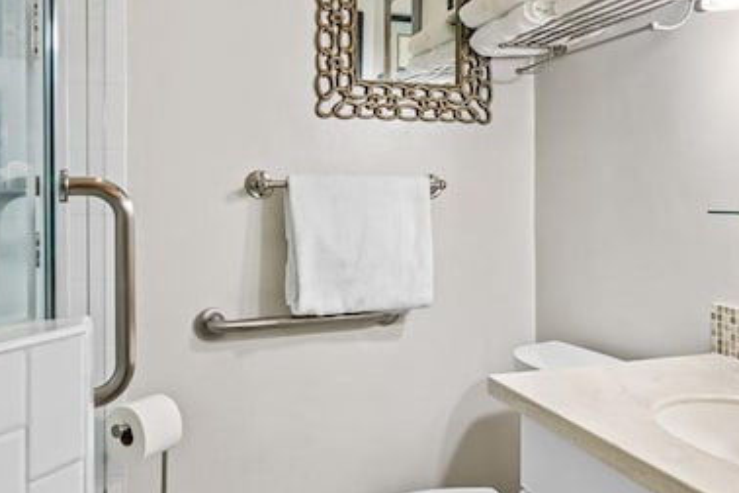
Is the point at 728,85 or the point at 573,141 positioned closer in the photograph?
the point at 728,85

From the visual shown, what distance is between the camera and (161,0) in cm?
161

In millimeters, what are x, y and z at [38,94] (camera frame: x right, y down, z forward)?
(-356, -165, 747)

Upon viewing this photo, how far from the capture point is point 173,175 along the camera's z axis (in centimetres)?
164

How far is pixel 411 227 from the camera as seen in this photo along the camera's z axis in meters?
1.75

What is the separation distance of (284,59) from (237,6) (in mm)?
167

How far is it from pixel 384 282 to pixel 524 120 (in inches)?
26.3

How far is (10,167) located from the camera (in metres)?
0.68

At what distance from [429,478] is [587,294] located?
677mm

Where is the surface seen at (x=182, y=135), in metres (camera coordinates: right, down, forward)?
(-0.44, -0.27, 1.64)

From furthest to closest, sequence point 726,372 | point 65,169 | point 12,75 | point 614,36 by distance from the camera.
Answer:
point 614,36, point 726,372, point 65,169, point 12,75

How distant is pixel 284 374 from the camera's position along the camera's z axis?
1.74 meters

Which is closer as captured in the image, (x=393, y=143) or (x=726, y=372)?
(x=726, y=372)

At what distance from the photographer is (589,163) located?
170 centimetres

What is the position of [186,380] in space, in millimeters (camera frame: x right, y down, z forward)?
(-436, 321, 1665)

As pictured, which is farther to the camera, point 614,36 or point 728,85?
point 614,36

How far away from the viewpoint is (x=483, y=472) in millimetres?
1954

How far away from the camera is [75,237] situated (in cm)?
145

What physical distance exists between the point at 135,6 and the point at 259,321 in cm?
80

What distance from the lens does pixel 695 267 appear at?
1361 millimetres

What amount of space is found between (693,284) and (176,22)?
4.32 feet

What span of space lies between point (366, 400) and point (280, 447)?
0.25 metres

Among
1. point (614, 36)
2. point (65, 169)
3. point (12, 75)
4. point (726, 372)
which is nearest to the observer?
point (12, 75)
